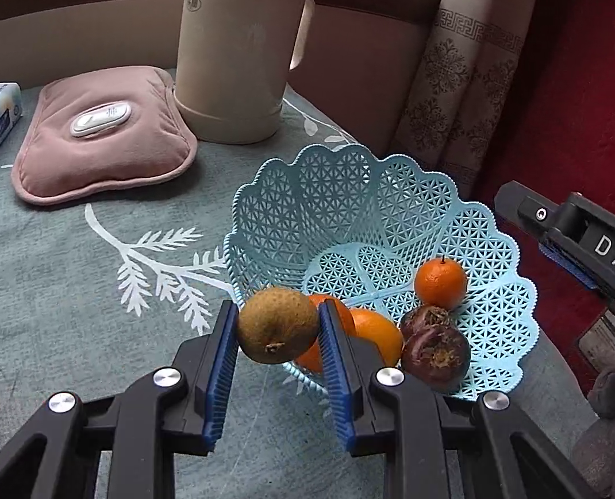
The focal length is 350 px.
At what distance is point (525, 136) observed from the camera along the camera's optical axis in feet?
2.659

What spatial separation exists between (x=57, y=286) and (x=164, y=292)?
75 mm

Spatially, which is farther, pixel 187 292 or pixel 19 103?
pixel 19 103

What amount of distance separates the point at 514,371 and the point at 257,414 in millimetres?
147

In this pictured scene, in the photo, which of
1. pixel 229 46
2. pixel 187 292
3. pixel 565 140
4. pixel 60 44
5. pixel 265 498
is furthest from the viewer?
pixel 565 140

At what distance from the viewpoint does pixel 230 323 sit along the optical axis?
0.343ft

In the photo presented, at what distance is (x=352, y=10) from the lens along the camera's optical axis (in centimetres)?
60.7

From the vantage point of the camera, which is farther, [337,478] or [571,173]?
[571,173]

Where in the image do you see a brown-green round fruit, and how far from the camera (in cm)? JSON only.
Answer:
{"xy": [277, 325], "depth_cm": 10.7}

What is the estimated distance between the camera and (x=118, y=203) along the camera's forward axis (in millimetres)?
242

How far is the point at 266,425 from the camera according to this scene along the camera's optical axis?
17.1cm

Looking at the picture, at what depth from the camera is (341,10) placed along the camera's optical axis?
1.951ft

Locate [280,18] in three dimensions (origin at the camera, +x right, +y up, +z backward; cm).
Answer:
(-2.1, 21.3, -27.6)

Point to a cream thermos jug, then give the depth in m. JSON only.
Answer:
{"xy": [245, 25], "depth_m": 0.267}

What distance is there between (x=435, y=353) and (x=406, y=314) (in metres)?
0.047

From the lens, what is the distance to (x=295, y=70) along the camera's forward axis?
0.647 m

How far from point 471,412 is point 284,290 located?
0.225ft

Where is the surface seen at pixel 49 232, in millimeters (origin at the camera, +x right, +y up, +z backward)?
(-186, 8, -207)

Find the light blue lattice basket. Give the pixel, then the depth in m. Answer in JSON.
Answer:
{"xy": [339, 197], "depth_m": 0.280}

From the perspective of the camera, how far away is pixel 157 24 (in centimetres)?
43.0
